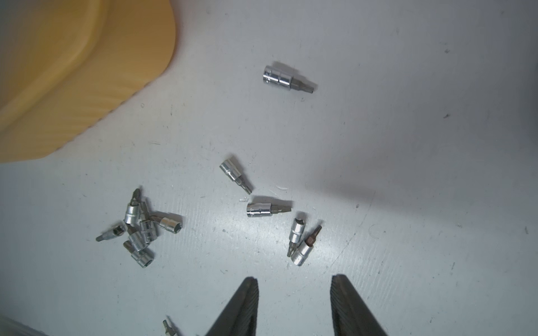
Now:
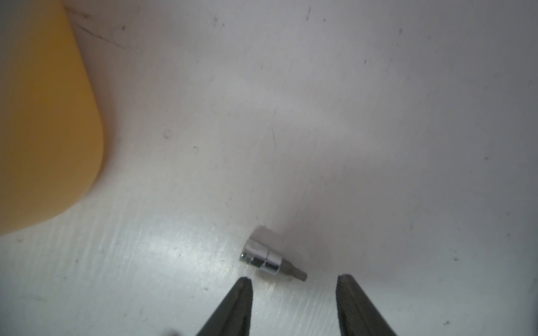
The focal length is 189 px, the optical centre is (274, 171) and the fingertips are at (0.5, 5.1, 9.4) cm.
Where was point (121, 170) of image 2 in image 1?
[187, 45]
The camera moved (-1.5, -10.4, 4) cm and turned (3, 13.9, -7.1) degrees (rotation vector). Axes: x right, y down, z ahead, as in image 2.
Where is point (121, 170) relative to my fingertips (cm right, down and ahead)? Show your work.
In image 1: (187, 45)
Lens distortion: small, but non-square pixels can throw off triangulation
Depth by eye ≈ 9.8 cm
Right of the camera = (x - centre x) · depth / focal length = (121 - 274) · 9.8 / 189 = -7.9 cm
Down from the camera = (y - centre y) · depth / focal length = (170 - 171) · 9.8 / 189 = -0.1 cm
Offset = (right, down, depth) - fingertips = (-7.9, -0.1, 9.8) - (0.5, 5.1, 9.4) = (-8.4, -5.2, 0.4) cm
Between the fingers? no
